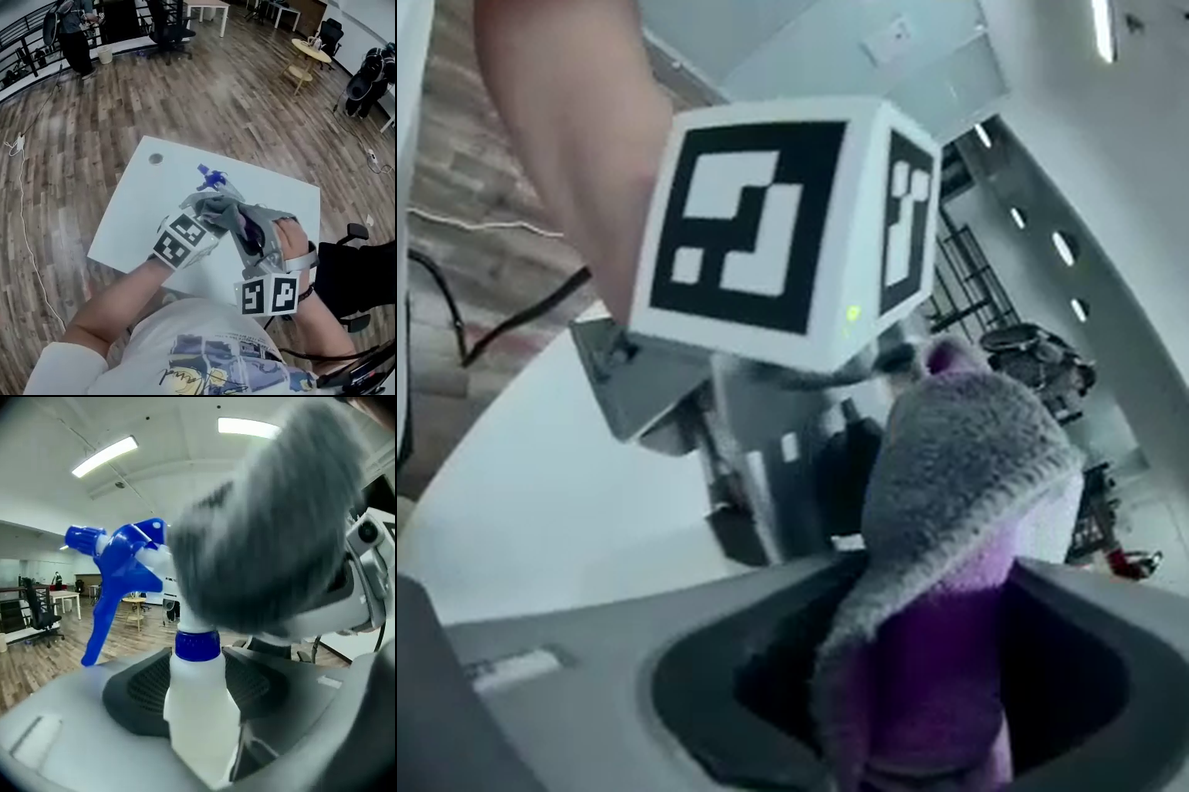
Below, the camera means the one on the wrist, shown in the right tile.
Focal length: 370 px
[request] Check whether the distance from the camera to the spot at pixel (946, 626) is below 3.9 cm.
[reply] No
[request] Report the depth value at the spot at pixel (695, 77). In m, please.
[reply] Roughly 2.716 m
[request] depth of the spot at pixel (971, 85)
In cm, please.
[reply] Roughly 288.9 cm
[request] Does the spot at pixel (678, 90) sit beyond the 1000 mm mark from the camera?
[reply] Yes
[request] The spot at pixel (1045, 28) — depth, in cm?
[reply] Roughly 212.0 cm
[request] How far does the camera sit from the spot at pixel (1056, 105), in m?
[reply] Roughly 2.605 m
